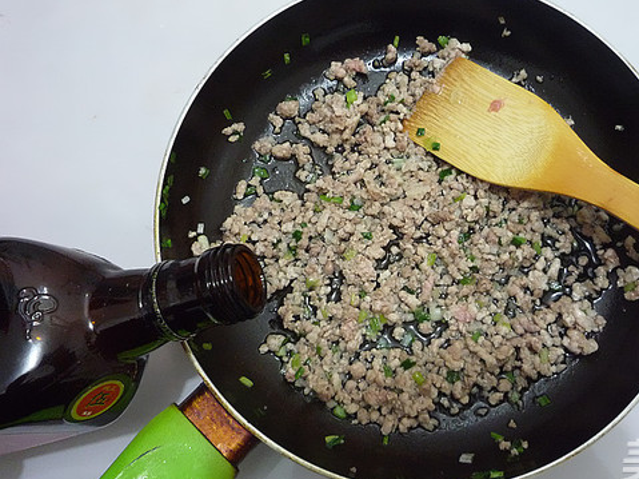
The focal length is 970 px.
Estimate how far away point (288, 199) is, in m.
0.523
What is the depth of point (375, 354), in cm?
51.1
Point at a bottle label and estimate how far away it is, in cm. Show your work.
Location: (96, 399)
Edges: (71, 416), (122, 383)
Apparent size = √((122 - 71)² + (416 - 383)²) = 61 px
Actual size ≈ 2.8 cm
Depth = focal length · actual size / apparent size = 970 · 2.8 / 61 = 44.5 cm
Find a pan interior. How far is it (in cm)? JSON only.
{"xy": [504, 54], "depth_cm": 54.2}
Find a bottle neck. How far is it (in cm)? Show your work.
Location: (175, 300)
Edges: (95, 326), (262, 274)
Apparent size = √((262 - 95)² + (326 - 274)²) = 175 px
Actual size ≈ 7.3 cm
Depth = focal length · actual size / apparent size = 970 · 7.3 / 175 = 40.5 cm
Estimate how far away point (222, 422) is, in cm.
47.3
